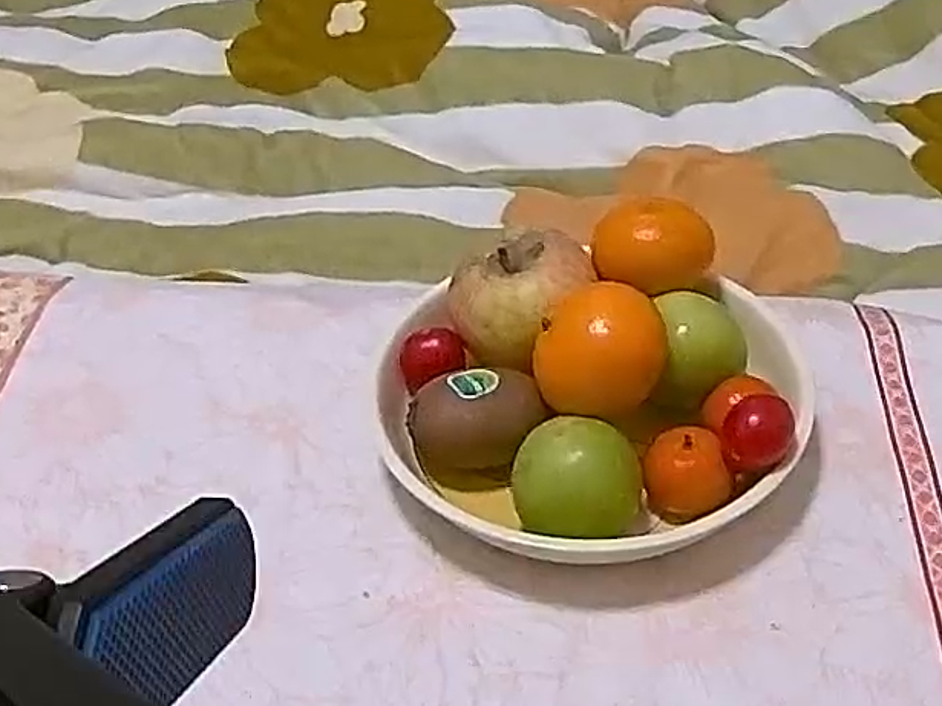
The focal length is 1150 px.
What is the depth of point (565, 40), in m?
1.124
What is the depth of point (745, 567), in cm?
46.1
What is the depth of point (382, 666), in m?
0.415
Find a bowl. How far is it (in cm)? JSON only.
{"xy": [478, 510], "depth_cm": 47.4}
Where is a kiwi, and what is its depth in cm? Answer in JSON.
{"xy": [469, 420], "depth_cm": 47.4}
